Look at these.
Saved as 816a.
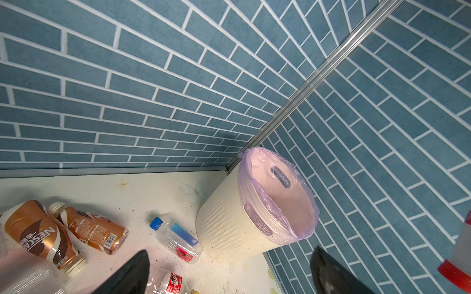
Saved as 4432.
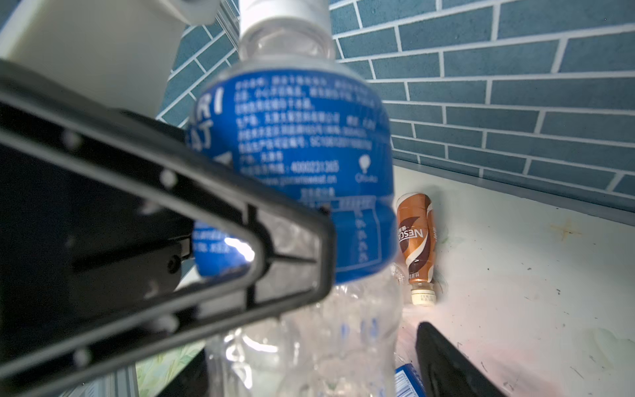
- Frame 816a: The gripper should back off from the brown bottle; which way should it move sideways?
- right
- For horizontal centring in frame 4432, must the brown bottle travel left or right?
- left
